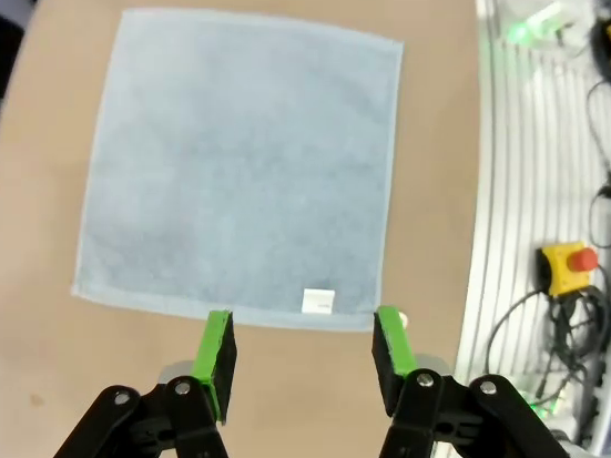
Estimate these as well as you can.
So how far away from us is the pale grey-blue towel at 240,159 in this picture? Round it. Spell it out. forty-two centimetres
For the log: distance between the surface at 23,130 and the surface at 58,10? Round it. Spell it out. seventeen centimetres
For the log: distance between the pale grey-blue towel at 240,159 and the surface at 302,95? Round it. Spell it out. ten centimetres
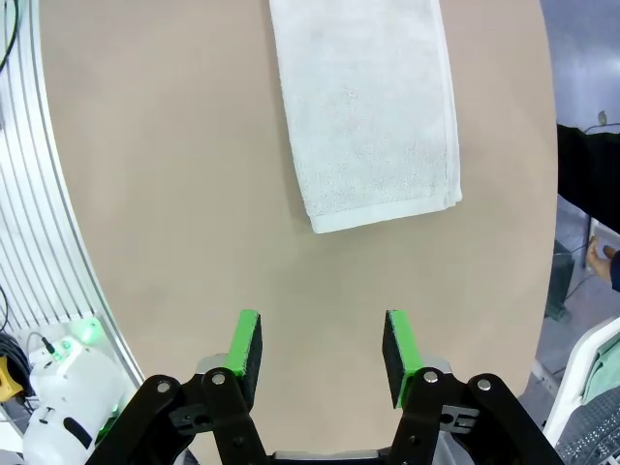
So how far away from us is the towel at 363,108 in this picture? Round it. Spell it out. thirty-three centimetres
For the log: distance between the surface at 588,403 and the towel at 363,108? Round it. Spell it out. eighty-eight centimetres
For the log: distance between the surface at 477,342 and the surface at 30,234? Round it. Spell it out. seventy-three centimetres
